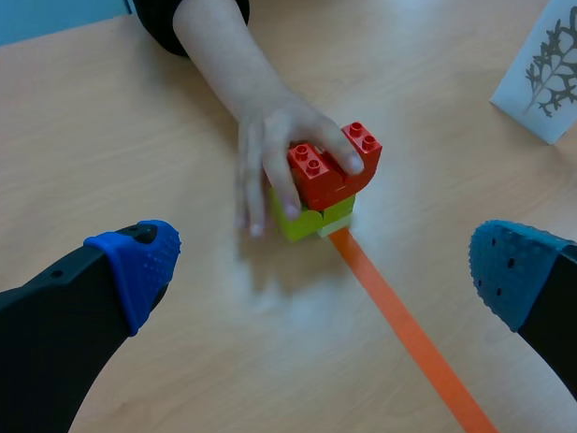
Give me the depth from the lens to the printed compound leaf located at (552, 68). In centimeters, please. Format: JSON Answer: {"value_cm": 34.5}
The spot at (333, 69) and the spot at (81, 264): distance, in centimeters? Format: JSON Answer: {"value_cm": 42.5}
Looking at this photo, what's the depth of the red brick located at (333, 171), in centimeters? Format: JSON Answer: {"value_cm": 25.9}
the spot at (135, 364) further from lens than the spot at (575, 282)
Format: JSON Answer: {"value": true}
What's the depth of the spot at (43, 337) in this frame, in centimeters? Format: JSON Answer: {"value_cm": 6.8}
